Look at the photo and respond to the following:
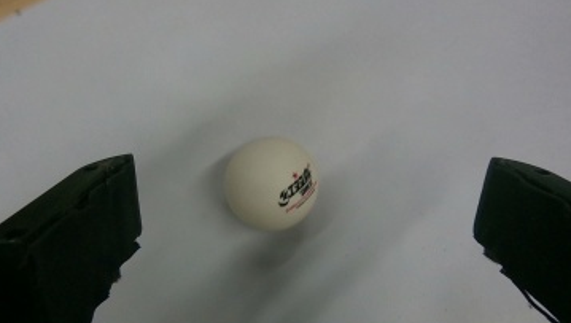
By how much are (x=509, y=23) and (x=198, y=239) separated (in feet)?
0.73

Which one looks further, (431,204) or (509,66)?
(509,66)

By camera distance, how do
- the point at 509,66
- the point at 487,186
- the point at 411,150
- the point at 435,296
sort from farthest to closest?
the point at 509,66 → the point at 411,150 → the point at 435,296 → the point at 487,186

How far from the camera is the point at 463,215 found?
170 millimetres

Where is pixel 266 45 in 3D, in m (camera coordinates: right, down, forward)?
(-0.011, -0.067, 0.197)

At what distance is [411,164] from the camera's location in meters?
0.18

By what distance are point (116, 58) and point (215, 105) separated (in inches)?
2.50

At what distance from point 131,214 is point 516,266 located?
9.1 centimetres

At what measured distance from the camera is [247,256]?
156 mm

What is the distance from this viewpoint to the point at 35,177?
0.16 m

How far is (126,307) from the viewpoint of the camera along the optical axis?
5.72 inches

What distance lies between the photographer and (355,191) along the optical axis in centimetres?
17.0

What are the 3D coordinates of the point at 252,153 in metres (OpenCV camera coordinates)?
(-0.013, -0.003, 0.135)

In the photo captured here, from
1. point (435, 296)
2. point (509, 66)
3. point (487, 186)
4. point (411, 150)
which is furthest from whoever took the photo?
point (509, 66)

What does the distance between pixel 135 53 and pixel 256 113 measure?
78 millimetres

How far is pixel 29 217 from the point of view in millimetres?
62

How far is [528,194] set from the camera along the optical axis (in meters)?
0.07

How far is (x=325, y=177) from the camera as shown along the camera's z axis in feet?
0.56

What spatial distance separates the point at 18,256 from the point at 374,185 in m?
0.15

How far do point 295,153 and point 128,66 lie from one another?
0.11 m

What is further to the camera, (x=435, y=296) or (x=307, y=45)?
(x=307, y=45)

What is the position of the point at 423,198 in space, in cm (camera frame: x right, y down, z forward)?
(6.8, 1.8, 17.2)

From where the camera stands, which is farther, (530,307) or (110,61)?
(110,61)
